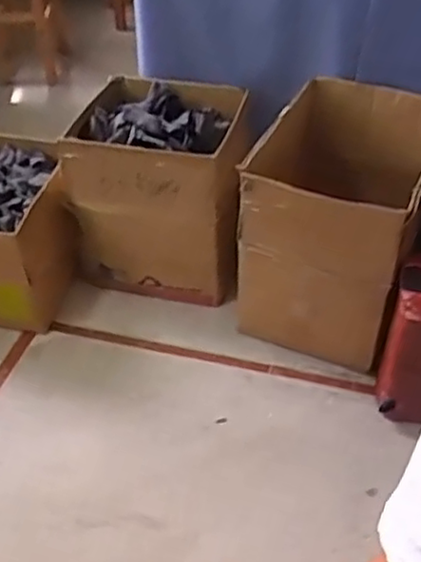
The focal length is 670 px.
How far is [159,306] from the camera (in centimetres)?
186.7

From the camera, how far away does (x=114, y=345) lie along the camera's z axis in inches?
70.19

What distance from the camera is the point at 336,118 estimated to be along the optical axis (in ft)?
5.406

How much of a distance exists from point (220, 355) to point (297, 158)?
53.0 centimetres

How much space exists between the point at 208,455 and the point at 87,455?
273mm

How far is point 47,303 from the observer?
170.1cm

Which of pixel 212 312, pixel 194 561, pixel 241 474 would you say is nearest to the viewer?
pixel 194 561

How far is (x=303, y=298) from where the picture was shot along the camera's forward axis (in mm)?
1653

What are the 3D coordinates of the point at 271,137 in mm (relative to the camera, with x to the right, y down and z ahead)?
(142, -330, 1613)

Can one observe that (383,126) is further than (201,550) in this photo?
Yes

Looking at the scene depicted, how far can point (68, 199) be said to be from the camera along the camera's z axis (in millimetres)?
1721

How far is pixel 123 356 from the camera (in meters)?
1.749

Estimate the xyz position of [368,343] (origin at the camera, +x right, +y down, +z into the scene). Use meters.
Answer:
(0.394, 0.157, 1.673)

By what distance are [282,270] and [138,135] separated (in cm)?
49.5

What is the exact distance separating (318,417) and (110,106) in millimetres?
943

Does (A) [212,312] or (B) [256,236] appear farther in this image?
(A) [212,312]

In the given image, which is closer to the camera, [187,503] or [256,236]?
[187,503]

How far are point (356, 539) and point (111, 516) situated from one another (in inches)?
20.37

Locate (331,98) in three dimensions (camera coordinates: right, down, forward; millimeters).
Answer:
(285, -425, 1641)

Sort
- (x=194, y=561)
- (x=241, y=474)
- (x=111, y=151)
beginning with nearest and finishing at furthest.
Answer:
(x=194, y=561)
(x=241, y=474)
(x=111, y=151)

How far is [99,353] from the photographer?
175.2 centimetres

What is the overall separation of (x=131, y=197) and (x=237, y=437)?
2.078 ft

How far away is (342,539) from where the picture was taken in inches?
52.86
